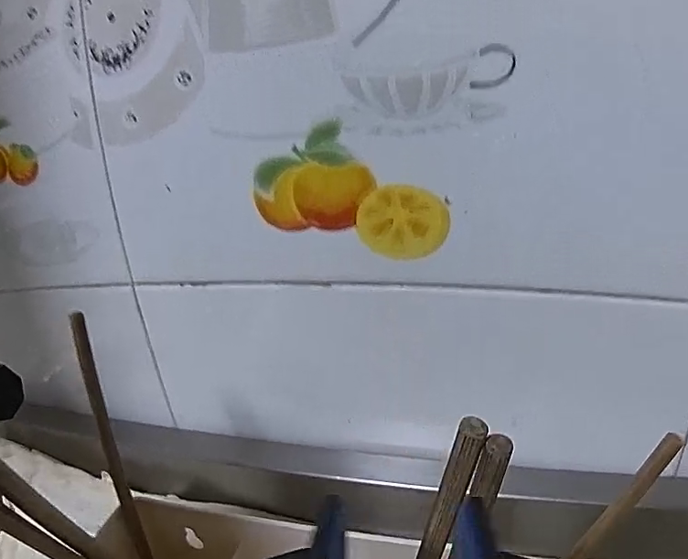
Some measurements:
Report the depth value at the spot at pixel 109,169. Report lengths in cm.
Approximately 31.1cm
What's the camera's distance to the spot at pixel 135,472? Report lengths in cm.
Approximately 36.4cm
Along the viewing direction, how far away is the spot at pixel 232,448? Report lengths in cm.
Approximately 35.0cm
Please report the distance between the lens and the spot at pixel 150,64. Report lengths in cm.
Approximately 27.7cm
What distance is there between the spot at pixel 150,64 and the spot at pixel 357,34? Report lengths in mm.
Approximately 115mm
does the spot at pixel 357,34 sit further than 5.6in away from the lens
Yes
